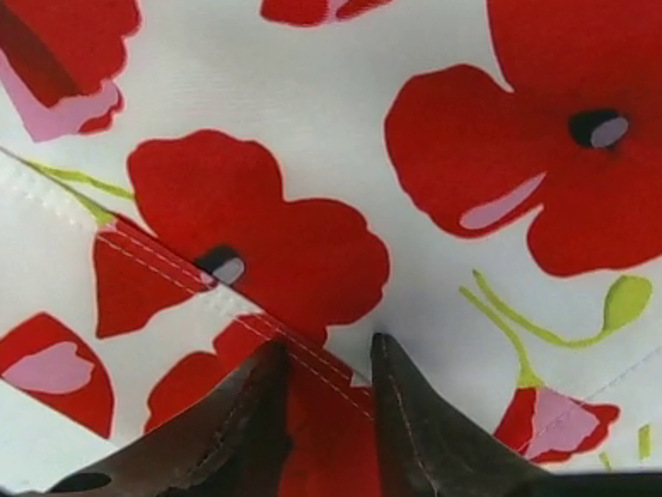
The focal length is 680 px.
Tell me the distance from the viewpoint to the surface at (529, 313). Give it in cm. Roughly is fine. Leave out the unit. 14
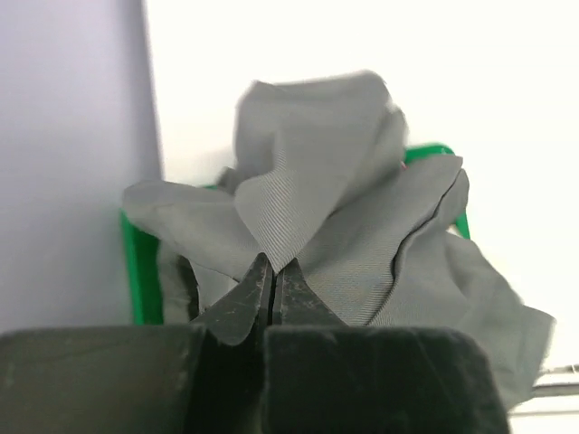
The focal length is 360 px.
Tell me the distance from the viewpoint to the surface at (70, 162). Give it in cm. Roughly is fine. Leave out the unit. 37
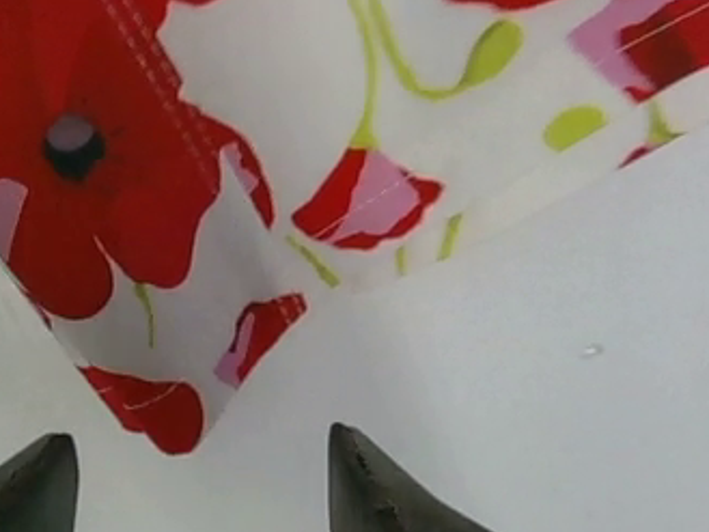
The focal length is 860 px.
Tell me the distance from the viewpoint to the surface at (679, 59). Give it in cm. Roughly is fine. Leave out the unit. 18
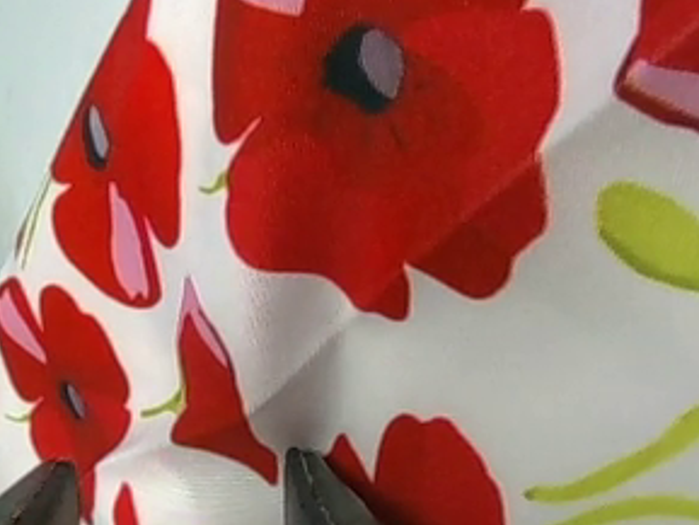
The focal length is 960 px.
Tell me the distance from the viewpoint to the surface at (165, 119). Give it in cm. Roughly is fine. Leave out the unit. 15
